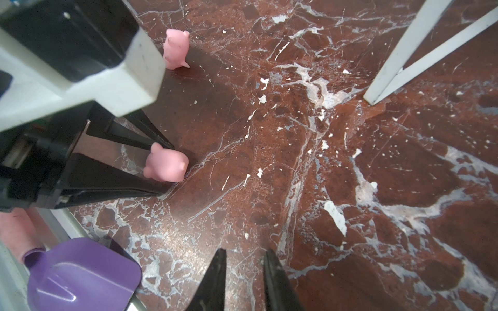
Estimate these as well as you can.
- If the gripper is at the image centre, which way, left or right, must it move in the image to reach the pig?
- Left.
- If the two objects switched spots, which would shift right in the camera's view, the marble or the pig?
- The pig.
- Suppose the photo fades out column by column, beginning on the left. Is the marble gone before the middle of the picture?
- No.
